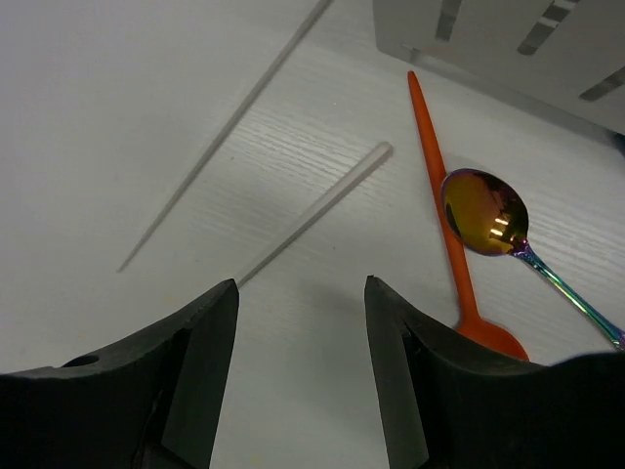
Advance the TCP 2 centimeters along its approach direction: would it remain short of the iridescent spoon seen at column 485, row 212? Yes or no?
yes
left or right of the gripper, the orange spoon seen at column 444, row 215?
From what I can see, right.
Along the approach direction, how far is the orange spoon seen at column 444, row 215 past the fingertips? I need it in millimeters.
Looks like 46 millimeters.
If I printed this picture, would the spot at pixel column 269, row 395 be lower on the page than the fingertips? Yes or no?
Yes.
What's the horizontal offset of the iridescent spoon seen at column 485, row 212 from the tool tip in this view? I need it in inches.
About 3.4 inches right.
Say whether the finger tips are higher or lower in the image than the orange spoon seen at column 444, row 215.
In the image, the finger tips appear lower than the orange spoon seen at column 444, row 215.
